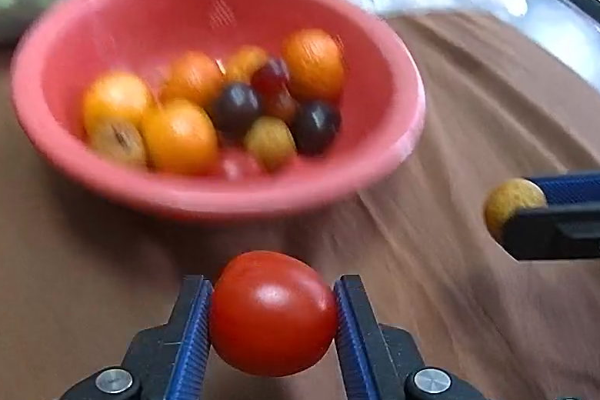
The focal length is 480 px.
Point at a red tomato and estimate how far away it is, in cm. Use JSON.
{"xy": [271, 310], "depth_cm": 10.7}
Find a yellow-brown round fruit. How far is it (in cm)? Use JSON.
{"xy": [515, 195], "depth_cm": 16.1}
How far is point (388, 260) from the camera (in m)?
0.220
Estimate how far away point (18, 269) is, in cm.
18.9
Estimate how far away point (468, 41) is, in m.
0.387
